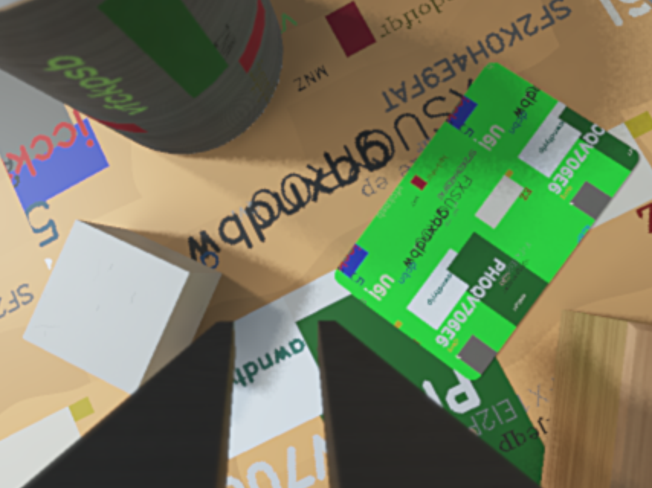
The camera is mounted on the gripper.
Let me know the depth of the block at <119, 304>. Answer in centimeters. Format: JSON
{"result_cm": 17.1}

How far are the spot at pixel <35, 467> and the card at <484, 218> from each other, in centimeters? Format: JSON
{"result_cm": 16.8}

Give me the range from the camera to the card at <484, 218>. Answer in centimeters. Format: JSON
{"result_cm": 19.9}

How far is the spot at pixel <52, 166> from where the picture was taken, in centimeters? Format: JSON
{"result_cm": 21.3}

